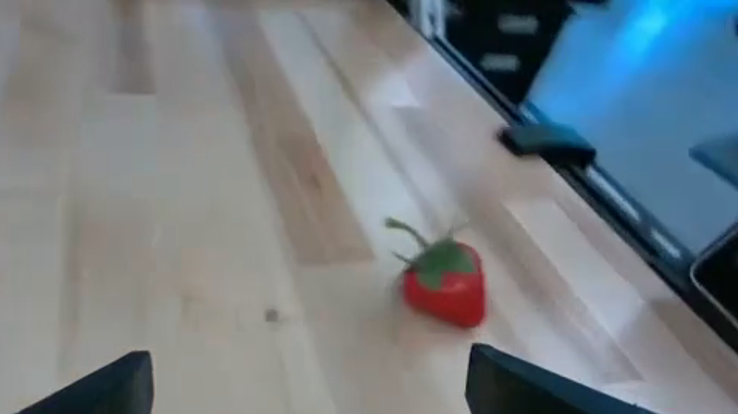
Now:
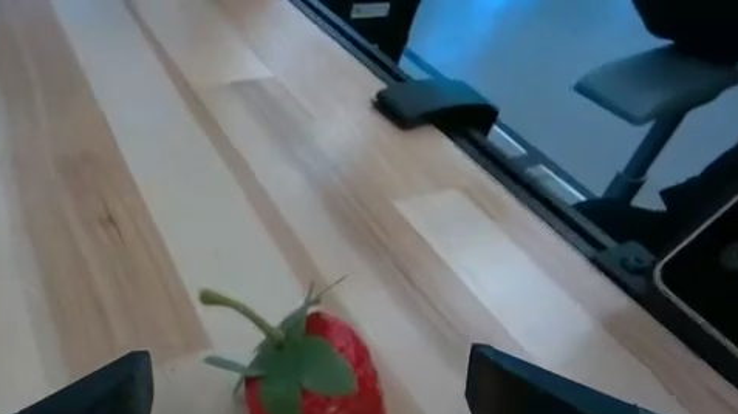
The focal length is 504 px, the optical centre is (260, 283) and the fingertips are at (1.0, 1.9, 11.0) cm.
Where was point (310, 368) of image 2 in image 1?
[451, 263]
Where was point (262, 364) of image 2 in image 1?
[420, 261]
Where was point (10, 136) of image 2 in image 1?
[248, 122]
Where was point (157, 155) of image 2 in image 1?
[342, 147]
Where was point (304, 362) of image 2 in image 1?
[447, 260]
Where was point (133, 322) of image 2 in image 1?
[333, 237]
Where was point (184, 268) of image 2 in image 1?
[362, 215]
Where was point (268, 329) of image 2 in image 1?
[426, 245]
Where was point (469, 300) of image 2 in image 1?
[551, 270]
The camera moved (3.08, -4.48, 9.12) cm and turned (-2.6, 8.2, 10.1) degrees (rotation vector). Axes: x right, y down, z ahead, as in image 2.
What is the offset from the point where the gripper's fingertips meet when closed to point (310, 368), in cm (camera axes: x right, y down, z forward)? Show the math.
In image 1: (451, 263)
Lens distortion: small
With the camera's turn undone = (451, 263) rotated by (2.6, -8.2, -10.1) degrees = (365, 216)
Parallax in y = 216 - 368 = -152 px
Pixels from centre = 216 - 283 = -67 px
Depth = (focal length * move down - pixels from centre * move ahead) / parallax = (504 * (-4.48) - (-67) * 9.12) / (-152) = (-2257.92 - (-611.04)) / (-152) = -1646.88 / (-152) = 10.8 cm
Right of the camera = (x - centre x) * depth / focal length = (310 - 260) * 10.8 / 504 = 1.1 cm
Down from the camera = (y - centre y) * depth / focal length = (368 - 283) * 10.8 / 504 = 1.8 cm
From the fingertips = (right, down, depth) - fingertips = (1.1, 1.8, 10.8) - (1.0, 1.9, 11.0) = (0.1, -0.1, -0.2) cm
Would closing now pinch that exact spot? yes
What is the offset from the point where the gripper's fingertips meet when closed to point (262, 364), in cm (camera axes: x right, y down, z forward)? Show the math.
In image 1: (420, 261)
Lens distortion: small
With the camera's turn undone = (420, 261) rotated by (2.6, -8.2, -10.1) degrees = (336, 218)
Parallax in y = 218 - 364 = -146 px
Pixels from centre = 218 - 283 = -65 px
Depth = (focal length * move down - pixels from centre * move ahead) / parallax = (504 * (-4.48) - (-65) * 9.12) / (-146) = (-2257.92 - (-592.8)) / (-146) = -1665.12 / (-146) = 11.4 cm
Right of the camera = (x - centre x) * depth / focal length = (262 - 260) * 11.4 / 504 = 0.0 cm
Down from the camera = (y - centre y) * depth / focal length = (364 - 283) * 11.4 / 504 = 1.8 cm
From the fingertips = (right, down, depth) - fingertips = (0.0, 1.8, 11.4) - (1.0, 1.9, 11.0) = (-1.0, -0.1, 0.4) cm
Would closing now pinch that exact spot? yes
